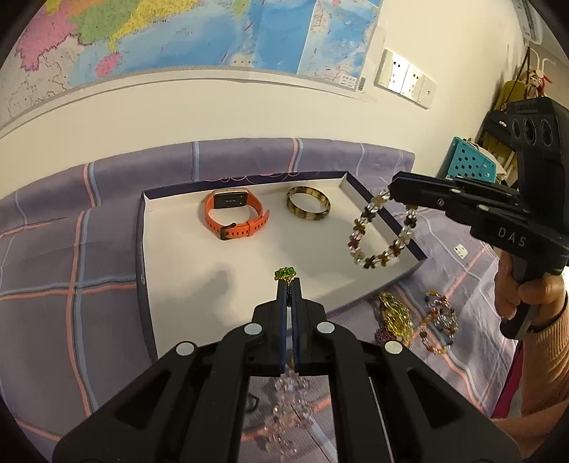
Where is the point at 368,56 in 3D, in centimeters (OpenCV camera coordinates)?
(15.3, -32.2, 29.2)

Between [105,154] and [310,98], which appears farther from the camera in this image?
[310,98]

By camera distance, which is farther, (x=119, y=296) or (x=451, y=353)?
(x=451, y=353)

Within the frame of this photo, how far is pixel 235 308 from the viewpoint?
175 mm

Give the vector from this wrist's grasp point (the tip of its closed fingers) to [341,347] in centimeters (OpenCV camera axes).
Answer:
(1.9, 0.5, -6.5)

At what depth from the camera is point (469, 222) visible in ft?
0.327

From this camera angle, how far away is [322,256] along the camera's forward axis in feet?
0.783

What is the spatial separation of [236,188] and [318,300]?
0.154 m

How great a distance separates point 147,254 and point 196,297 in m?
0.070

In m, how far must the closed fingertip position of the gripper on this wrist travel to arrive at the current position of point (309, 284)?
0.085

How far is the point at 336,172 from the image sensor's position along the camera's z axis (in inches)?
12.93

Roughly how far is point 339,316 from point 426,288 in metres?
0.139

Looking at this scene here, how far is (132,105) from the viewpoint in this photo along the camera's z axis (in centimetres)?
20.0

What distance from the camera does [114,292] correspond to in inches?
5.88

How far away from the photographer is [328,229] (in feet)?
0.891

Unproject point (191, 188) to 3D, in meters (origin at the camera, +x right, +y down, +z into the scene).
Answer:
(-0.111, -0.049, 0.237)

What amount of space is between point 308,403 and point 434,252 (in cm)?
29.0

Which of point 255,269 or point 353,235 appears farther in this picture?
point 255,269

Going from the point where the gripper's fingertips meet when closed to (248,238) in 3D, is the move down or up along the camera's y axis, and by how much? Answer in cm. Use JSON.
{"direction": "up", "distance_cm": 2.5}

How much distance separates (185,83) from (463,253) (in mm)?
531

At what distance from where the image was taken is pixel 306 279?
0.213 meters

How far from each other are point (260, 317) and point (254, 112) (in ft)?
1.003

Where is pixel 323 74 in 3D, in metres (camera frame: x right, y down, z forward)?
(0.062, -0.260, 0.296)

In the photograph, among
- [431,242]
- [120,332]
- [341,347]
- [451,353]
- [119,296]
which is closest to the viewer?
[341,347]

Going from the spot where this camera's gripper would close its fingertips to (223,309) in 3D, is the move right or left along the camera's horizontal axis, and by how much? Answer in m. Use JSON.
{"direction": "left", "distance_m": 0.053}

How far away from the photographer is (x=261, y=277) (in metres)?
0.204

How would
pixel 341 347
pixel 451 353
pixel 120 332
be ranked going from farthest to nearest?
1. pixel 451 353
2. pixel 120 332
3. pixel 341 347
